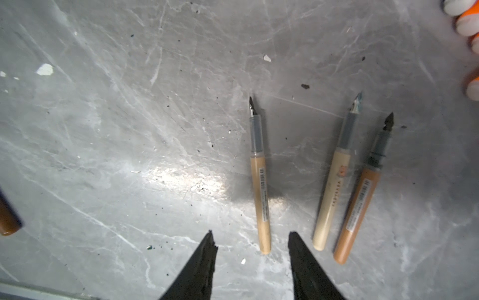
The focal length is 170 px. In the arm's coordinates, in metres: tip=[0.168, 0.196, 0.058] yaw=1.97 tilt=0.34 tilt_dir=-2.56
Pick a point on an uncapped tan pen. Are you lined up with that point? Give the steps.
Uncapped tan pen: at (260, 187)
Where the gripper would land: (252, 202)
Offset right in the image: about 0.007 m
Offset up in the image: about 0.013 m
Image right, in the arm's axes = (cos(yaw), sin(yaw)) = (cos(1.97), sin(1.97)) = (-0.389, 0.921)
Image up, in the arm's axes = (-sin(yaw), cos(yaw)) = (-0.921, -0.389)
Move = offset right * image right + offset up * image up = 0.007 * (-0.389, 0.921) + 0.013 * (-0.921, -0.389) = (-0.015, 0.001) m
Goal = tip + move = (0.168, 0.196) + (-0.015, 0.001) = (0.153, 0.197) m
Distance to move = sqrt((-0.015)^2 + 0.001^2) = 0.015 m
Lined up (within 0.02 m)? 0.015 < 0.02, so yes
